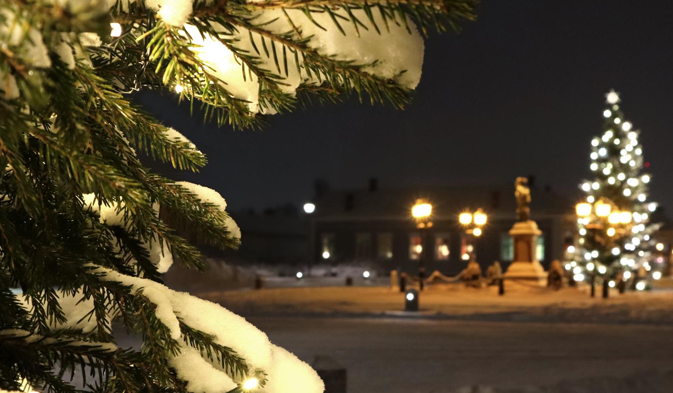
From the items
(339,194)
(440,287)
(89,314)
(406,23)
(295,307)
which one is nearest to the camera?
(406,23)

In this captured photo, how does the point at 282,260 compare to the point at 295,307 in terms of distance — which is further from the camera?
the point at 282,260

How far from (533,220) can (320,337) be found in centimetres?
4523

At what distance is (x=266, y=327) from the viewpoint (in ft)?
59.5

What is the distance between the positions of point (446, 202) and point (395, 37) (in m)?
62.5

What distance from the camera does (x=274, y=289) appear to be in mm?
34641

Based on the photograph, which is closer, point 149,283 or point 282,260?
point 149,283

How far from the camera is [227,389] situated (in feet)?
4.30

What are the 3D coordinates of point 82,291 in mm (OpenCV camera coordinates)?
(-475, 178, 1480)

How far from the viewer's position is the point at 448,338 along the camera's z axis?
613 inches

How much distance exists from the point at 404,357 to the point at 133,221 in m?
11.7

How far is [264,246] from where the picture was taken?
7453 centimetres

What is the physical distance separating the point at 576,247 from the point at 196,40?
188ft

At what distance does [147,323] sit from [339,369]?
5.68m

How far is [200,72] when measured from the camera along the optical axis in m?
1.24

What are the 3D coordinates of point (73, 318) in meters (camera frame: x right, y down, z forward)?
(-0.49, 0.23, 1.47)

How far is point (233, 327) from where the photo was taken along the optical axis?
138 centimetres

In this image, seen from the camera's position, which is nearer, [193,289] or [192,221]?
[192,221]

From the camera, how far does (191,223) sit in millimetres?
1599

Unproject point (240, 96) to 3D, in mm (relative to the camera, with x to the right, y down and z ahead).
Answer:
(-164, -171, 1350)

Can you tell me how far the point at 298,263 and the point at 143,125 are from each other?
66.9m

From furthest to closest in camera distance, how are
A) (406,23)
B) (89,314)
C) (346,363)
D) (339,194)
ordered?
(339,194)
(346,363)
(89,314)
(406,23)

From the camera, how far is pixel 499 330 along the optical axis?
1737 cm
